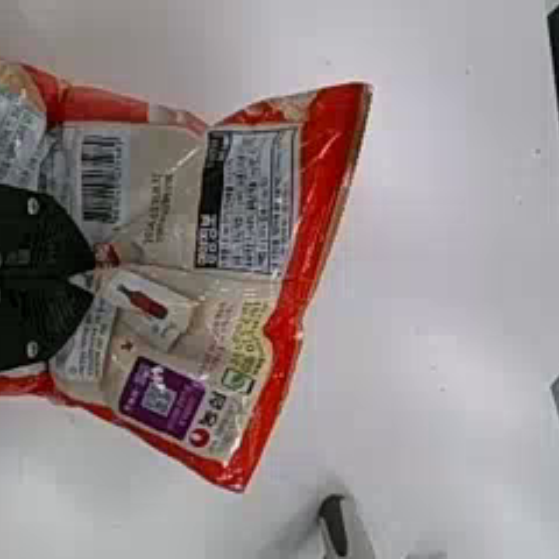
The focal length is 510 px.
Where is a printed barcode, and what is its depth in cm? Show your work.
Location: (101, 147)
Opposite edges: (103, 136), (103, 222)
Size in pixels = 222 - 136 = 86 px
Actual size ≈ 3.7 cm
Depth = focal length * actual size / size in pixels = 510 * 3.7 / 86 = 21.9 cm
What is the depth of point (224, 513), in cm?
38.4
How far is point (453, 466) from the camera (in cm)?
54.9
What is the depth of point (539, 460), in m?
0.759
